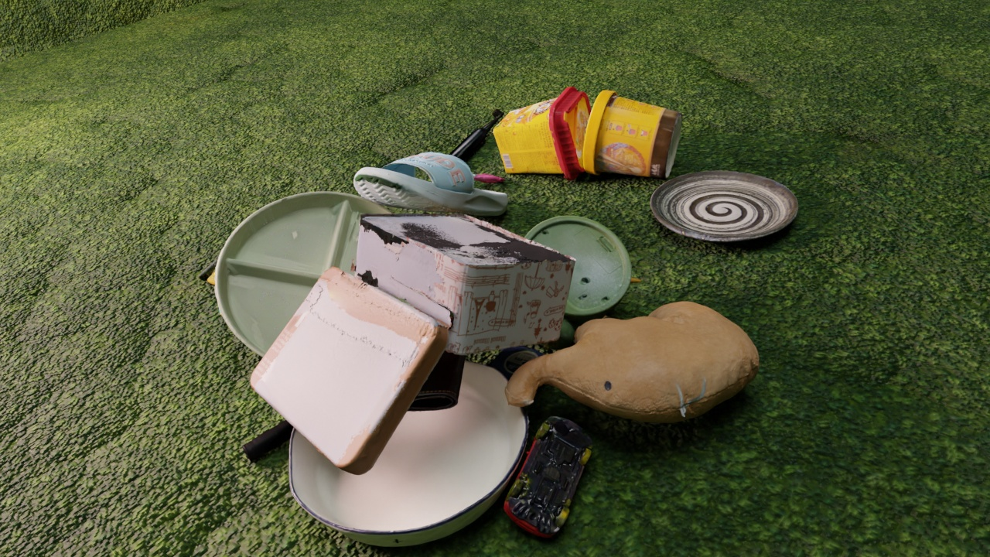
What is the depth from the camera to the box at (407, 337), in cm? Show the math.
Opposite edges: (501, 226), (333, 464)
Physical size parallel to the image plane ~ 25.2 cm
Apparent size = sqrt((501 - 333)**2 + (464 - 226)**2) = 291 px
Focal length ~ 710 px
Depth = focal length * physical size / apparent size = 710 * 25.2 / 291 = 61.5 cm
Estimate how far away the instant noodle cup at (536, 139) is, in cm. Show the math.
Opposite edges: (493, 132), (585, 132)
Physical size parallel to the image plane ~ 13.6 cm
Apparent size = 585 - 493 = 92 px
Depth = focal length * physical size / apparent size = 710 * 13.6 / 92 = 105.0 cm
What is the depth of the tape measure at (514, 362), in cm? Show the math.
Opposite edges: (487, 364), (543, 353)
Physical size parallel to the image plane ~ 5.6 cm
Apparent size = sqrt((543 - 487)**2 + (364 - 353)**2) = 57 px
Depth = focal length * physical size / apparent size = 710 * 5.6 / 57 = 69.8 cm
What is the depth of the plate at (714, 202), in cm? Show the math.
Opposite edges: (650, 206), (798, 206)
Physical size parallel to the image plane ~ 18.7 cm
Apparent size = 798 - 650 = 148 px
Depth = focal length * physical size / apparent size = 710 * 18.7 / 148 = 89.7 cm
